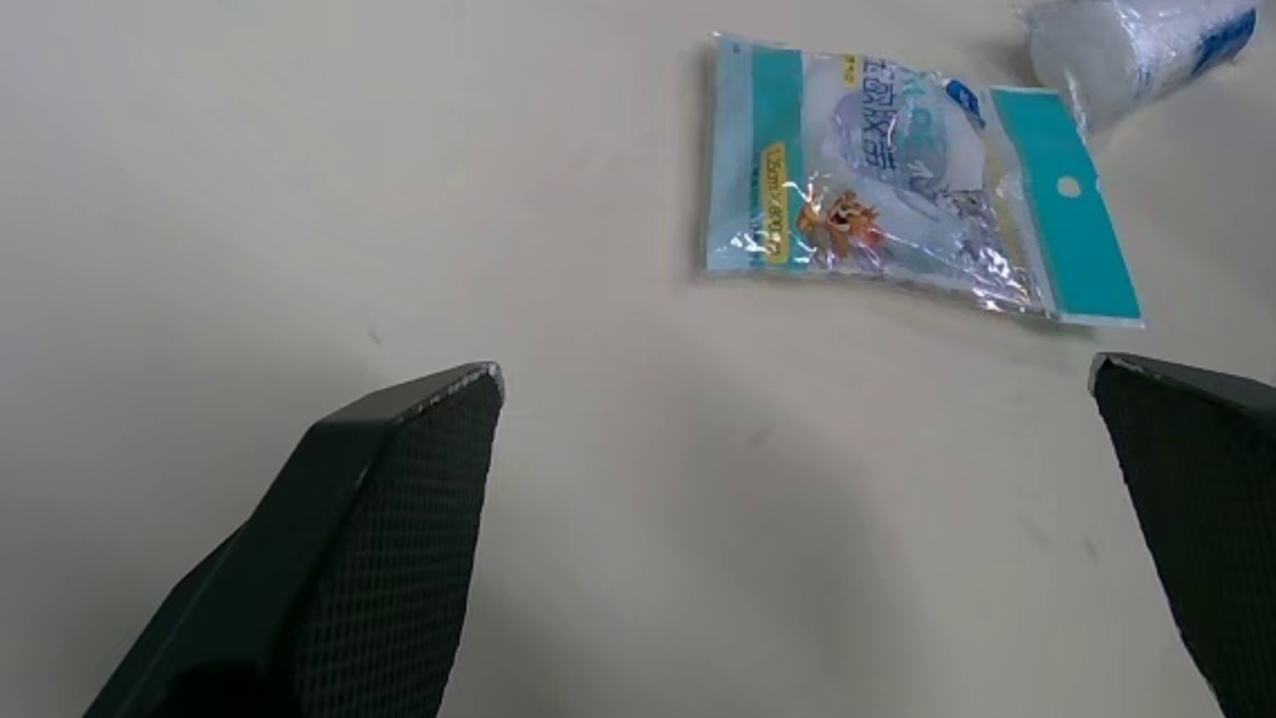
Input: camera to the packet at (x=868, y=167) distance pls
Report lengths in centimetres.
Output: The camera is 18.9 centimetres from the packet at (x=868, y=167).
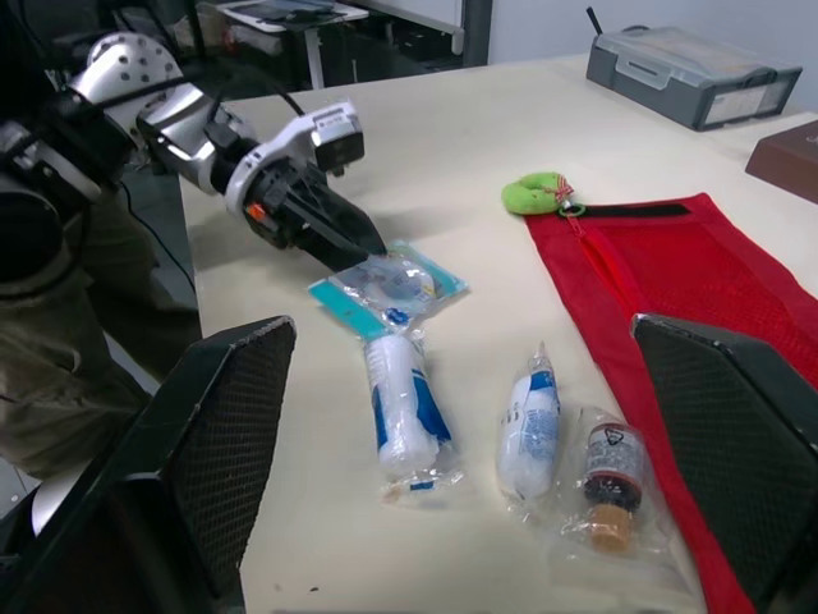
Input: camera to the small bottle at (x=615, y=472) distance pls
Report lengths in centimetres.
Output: The camera is 25.3 centimetres from the small bottle at (x=615, y=472).
